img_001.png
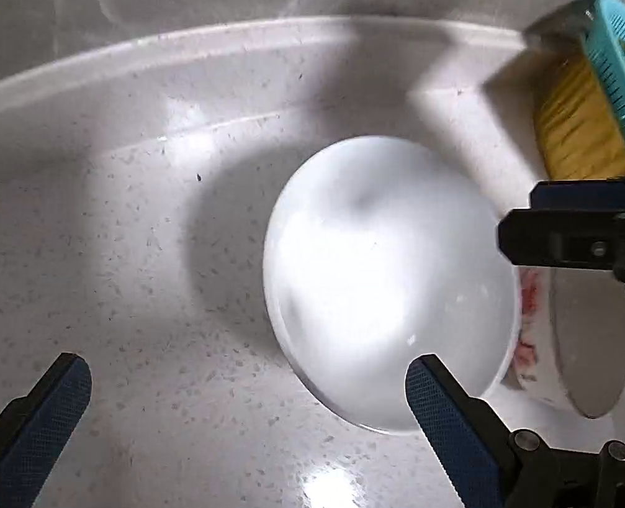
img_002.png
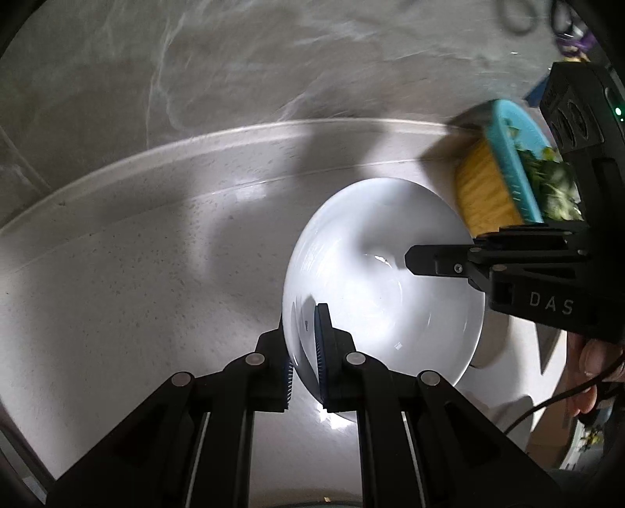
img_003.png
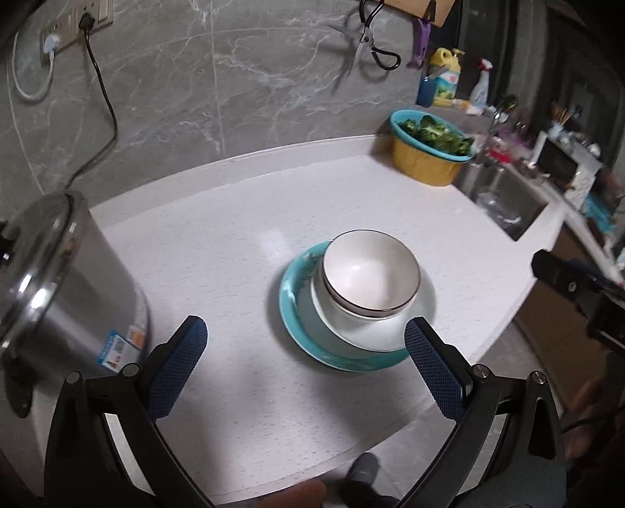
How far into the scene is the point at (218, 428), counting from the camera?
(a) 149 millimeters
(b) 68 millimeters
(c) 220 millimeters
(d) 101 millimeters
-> (c) 220 millimeters
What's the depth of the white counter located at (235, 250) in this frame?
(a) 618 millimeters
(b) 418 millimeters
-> (b) 418 millimeters
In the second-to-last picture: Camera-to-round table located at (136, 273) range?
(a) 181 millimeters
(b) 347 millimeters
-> (a) 181 millimeters
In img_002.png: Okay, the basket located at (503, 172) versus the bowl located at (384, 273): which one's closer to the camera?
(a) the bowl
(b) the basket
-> (a) the bowl
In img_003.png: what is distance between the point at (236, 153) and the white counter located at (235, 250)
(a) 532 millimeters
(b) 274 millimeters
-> (b) 274 millimeters
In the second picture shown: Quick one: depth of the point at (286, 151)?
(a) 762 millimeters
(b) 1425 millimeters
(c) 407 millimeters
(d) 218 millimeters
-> (d) 218 millimeters
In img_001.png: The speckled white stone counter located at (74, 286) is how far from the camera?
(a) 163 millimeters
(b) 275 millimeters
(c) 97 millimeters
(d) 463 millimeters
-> (a) 163 millimeters
